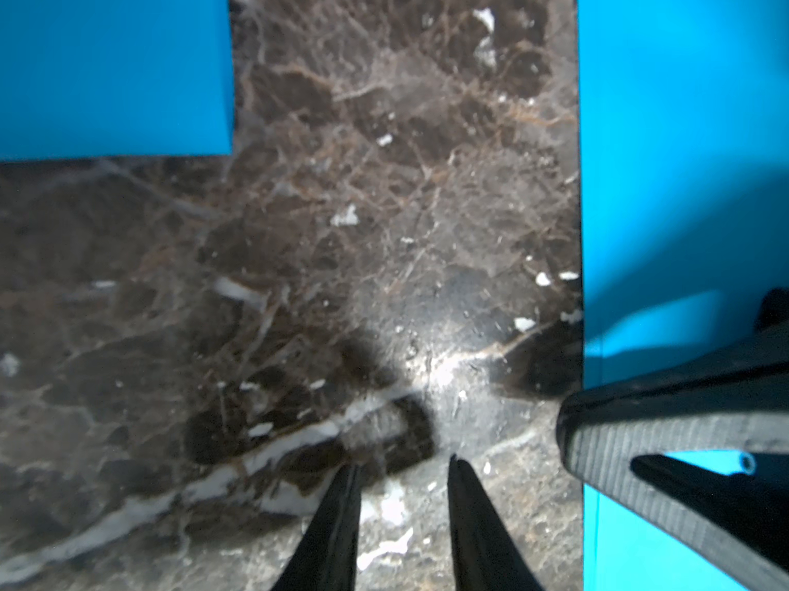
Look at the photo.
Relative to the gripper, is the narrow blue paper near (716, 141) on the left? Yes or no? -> no
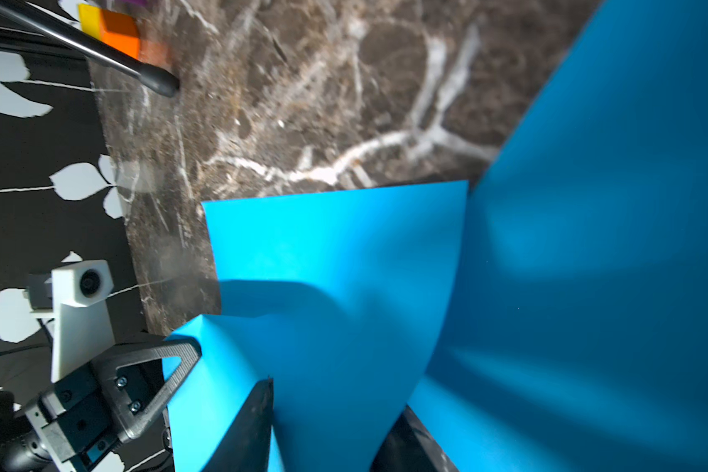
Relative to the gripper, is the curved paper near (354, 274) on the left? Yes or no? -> no
